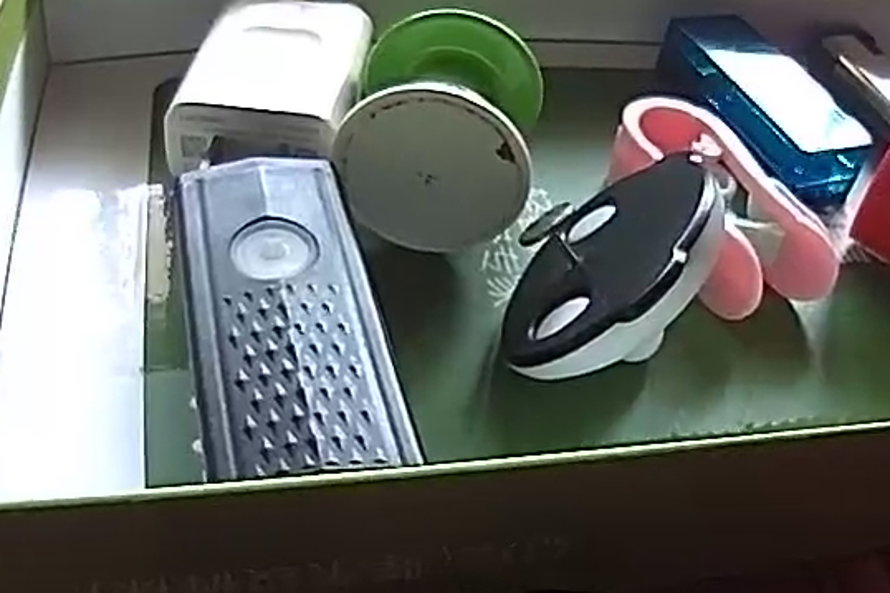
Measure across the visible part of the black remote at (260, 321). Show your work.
Real size ≈ 2.6 cm
Edges: (187, 332), (375, 305)
Size in pixels = √((375 - 187)² + (332 - 305)²) = 190 px
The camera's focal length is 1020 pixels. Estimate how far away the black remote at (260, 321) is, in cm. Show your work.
Distance from the camera = focal length · real size / size in pixels = 1020 · 2.6 / 190 = 14.0 cm
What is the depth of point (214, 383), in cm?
12.8
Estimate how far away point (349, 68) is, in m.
0.182
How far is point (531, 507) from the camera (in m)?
0.118
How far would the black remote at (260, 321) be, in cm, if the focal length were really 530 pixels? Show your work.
Distance from the camera = focal length · real size / size in pixels = 530 · 2.6 / 190 = 7.3 cm
